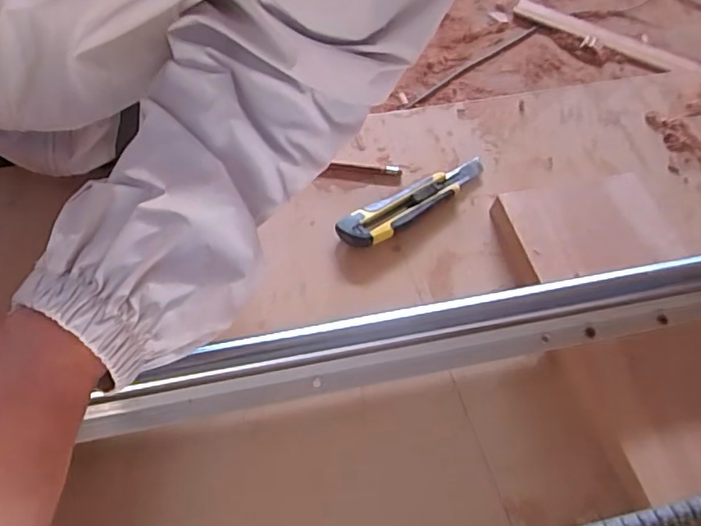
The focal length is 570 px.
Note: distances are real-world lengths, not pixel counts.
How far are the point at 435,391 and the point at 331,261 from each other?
150mm

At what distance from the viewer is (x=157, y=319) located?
0.25 meters

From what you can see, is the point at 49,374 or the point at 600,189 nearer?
the point at 49,374

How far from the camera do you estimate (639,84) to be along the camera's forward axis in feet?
2.25

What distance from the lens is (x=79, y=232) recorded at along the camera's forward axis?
243 mm

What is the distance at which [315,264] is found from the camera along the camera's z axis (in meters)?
0.54

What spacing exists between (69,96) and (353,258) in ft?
0.95

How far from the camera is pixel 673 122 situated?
0.65m

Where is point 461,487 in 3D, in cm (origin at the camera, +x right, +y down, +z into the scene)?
(8.4, 17.4, 45.9)

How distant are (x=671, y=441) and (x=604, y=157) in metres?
0.29

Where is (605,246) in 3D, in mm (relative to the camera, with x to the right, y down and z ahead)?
(230, -16, 552)

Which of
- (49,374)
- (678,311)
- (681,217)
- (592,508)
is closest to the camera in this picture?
(49,374)

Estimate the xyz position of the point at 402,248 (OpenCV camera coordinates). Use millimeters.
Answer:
(47, -15, 555)

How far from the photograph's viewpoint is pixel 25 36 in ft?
0.97

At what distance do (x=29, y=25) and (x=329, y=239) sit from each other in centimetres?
32.2

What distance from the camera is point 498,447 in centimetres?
47.5

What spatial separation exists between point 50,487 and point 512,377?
0.38 m

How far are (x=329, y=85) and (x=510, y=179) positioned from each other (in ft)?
1.18

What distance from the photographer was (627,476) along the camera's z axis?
46.1cm

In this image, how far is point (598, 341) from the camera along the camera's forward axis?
1.650ft

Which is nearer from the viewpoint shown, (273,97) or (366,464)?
(273,97)

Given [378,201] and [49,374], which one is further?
[378,201]

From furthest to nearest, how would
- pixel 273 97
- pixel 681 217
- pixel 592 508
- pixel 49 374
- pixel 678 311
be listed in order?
1. pixel 681 217
2. pixel 678 311
3. pixel 592 508
4. pixel 273 97
5. pixel 49 374
